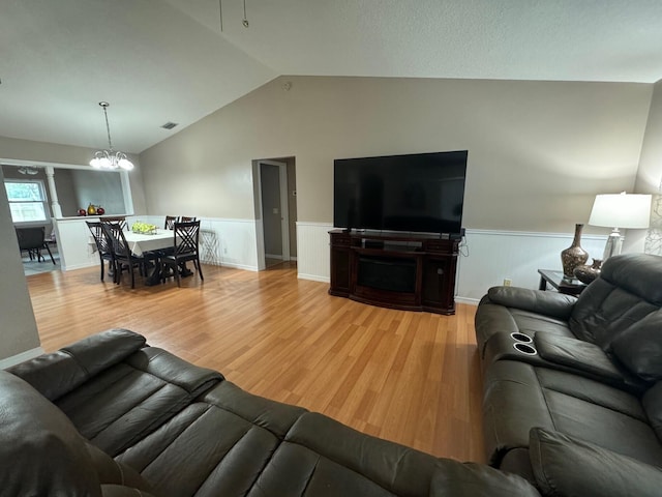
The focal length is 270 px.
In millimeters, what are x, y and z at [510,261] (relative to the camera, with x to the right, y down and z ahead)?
(2217, 160, 3389)

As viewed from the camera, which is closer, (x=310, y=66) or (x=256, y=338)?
(x=256, y=338)

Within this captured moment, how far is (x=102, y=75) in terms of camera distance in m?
3.51

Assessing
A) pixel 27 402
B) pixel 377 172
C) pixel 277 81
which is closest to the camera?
pixel 27 402

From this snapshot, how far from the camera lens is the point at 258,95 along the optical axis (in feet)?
15.0

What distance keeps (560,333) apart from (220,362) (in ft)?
8.65

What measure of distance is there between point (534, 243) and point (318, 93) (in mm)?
3541

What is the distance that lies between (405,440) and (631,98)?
12.6ft

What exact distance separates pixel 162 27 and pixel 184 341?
3.39m

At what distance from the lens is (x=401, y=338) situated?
2785 mm

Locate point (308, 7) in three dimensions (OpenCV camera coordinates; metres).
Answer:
(-0.20, -2.11, 2.41)

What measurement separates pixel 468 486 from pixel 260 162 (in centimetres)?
515

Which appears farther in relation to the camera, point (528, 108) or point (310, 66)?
point (310, 66)

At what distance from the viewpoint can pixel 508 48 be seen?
2434 millimetres

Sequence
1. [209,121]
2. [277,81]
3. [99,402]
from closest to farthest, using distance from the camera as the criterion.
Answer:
[99,402] < [277,81] < [209,121]

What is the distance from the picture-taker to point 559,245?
318cm

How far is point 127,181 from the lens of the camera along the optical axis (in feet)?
20.6

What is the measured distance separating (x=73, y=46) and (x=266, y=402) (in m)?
4.27

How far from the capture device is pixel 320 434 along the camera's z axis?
3.59 ft

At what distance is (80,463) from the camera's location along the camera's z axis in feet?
1.67

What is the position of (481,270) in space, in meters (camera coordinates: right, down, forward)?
(1.95, 0.29, 3.55)

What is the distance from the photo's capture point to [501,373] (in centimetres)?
150
